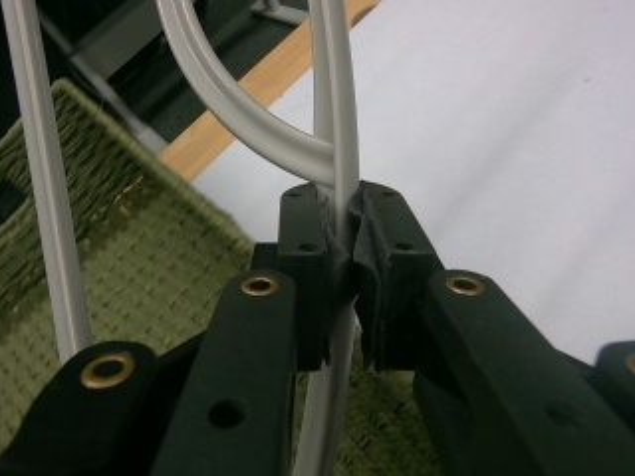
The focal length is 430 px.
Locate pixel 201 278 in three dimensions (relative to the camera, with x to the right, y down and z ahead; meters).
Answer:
(-0.087, 0.031, 0.323)

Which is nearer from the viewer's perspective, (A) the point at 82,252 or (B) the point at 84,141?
(B) the point at 84,141

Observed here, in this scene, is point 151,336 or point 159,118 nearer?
point 151,336

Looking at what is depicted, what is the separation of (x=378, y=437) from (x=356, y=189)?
17.0cm

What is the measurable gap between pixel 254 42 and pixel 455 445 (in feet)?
6.044

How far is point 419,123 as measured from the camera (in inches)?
13.67

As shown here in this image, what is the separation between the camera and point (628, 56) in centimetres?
31.7

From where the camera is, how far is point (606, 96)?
0.305m

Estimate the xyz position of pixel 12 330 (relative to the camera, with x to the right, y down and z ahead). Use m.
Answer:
(-0.259, 0.079, 0.359)

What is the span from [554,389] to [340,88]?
79 millimetres

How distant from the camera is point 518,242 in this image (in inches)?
10.58

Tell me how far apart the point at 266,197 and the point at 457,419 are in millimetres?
302

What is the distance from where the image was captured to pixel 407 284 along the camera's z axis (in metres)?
0.083

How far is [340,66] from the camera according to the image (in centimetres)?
10.5

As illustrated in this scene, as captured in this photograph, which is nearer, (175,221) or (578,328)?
(578,328)

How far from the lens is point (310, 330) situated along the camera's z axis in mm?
84

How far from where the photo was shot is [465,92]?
0.350m
